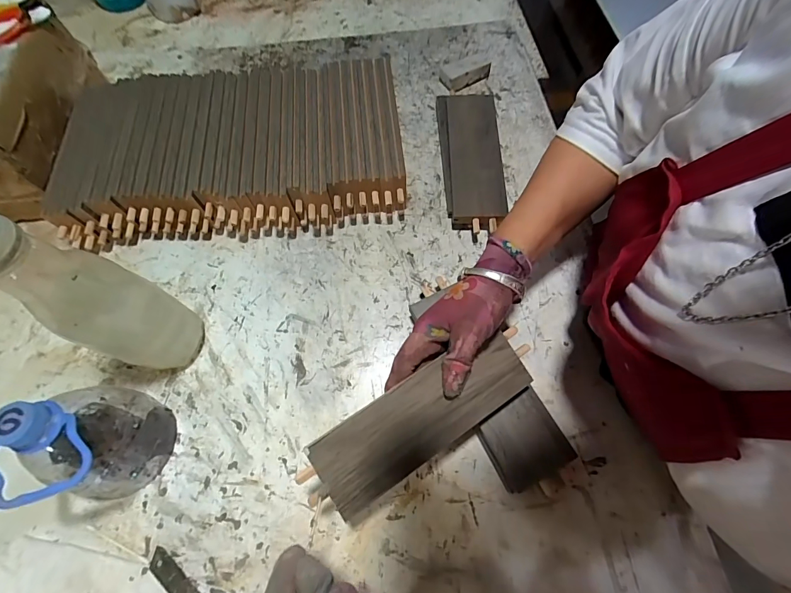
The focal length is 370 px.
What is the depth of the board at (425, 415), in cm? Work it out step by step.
Endpoints: (309, 498), (515, 333)
True size ≈ 22.8 cm
Size in the image = √((515 − 309)² + (498 − 333)²) = 264 px
Depth = focal length × true size ÷ size in the image = 370 × 22.8 ÷ 264 = 32.0 cm
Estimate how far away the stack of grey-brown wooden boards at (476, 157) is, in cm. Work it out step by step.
Endpoints: (456, 94), (474, 237)
True size ≈ 18.9 cm
Size in the image = √((474 − 456)² + (237 − 94)²) = 144 px
Depth = focal length × true size ÷ size in the image = 370 × 18.9 ÷ 144 = 48.6 cm
